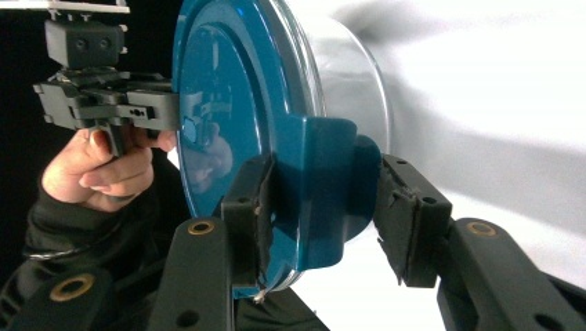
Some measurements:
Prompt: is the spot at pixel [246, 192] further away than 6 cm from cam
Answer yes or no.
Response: yes

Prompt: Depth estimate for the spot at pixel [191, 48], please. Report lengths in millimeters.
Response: 187 mm

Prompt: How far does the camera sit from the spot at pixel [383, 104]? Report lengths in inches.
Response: 6.0 in

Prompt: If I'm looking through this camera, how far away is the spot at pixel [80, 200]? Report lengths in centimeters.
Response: 29.2 cm

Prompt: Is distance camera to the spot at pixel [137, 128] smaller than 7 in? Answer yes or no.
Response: no

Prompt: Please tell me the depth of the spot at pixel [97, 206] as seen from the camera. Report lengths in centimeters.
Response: 30.1 cm

